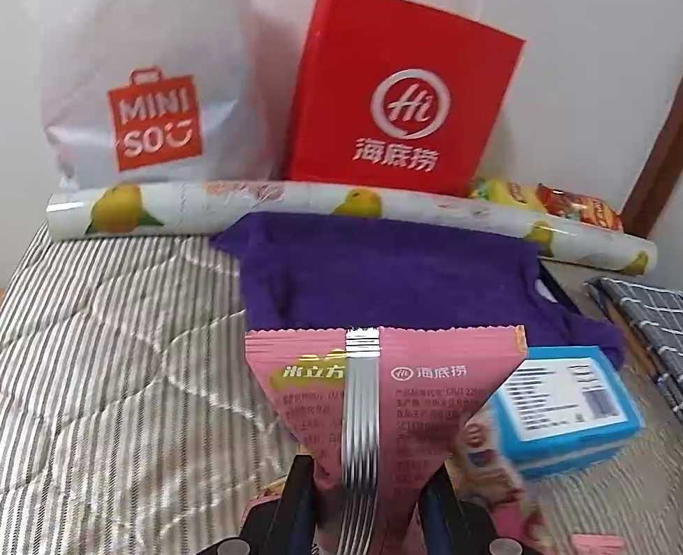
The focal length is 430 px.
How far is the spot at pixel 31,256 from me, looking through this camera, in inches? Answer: It's about 14.4 in away.
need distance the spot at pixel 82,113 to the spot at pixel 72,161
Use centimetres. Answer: It's about 5.3 cm.
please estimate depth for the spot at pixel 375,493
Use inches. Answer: It's 3.7 in away.
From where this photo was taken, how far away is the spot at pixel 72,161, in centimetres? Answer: That's 37.5 cm.
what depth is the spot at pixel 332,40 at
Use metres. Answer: Roughly 0.387 m from the viewpoint.
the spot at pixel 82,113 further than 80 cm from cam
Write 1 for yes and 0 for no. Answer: 0
